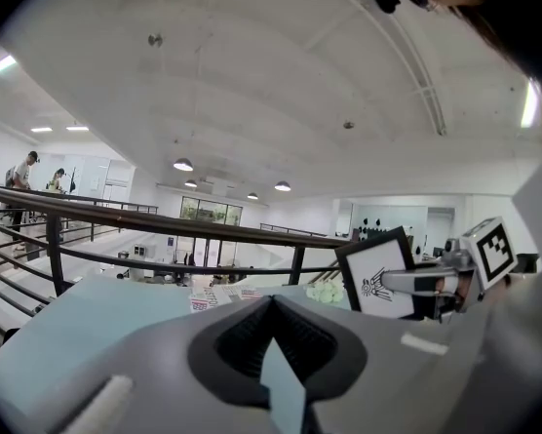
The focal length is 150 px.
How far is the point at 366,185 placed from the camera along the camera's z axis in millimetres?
3504

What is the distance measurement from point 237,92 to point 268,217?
482.7cm

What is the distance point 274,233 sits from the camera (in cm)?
80.6

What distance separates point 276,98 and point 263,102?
323mm

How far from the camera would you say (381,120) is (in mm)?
2540

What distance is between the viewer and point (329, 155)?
443.7 centimetres

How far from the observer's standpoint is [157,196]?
5321 millimetres

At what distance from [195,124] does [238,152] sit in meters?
1.743

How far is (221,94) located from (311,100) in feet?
6.309

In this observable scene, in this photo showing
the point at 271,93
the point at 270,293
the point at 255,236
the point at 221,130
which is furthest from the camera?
the point at 221,130

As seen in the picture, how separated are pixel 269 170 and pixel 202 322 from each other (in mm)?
6088

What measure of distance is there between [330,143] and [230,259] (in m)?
6.488

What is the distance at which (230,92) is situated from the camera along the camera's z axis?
2.555 meters

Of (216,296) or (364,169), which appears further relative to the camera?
(364,169)

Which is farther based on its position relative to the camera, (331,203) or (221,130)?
(331,203)

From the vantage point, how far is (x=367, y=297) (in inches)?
7.37

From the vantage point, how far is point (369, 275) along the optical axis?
7.50 inches

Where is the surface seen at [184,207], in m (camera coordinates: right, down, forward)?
(-3.772, -0.456, 5.854)

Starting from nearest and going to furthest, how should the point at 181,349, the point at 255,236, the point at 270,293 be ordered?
the point at 181,349 < the point at 270,293 < the point at 255,236

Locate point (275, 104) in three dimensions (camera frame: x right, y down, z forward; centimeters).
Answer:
(11.6, -252.4, 286.9)

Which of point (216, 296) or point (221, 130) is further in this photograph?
point (221, 130)

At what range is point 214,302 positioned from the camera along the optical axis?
0.389 m

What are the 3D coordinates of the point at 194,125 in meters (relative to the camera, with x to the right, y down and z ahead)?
(-2.097, -2.581, 3.443)
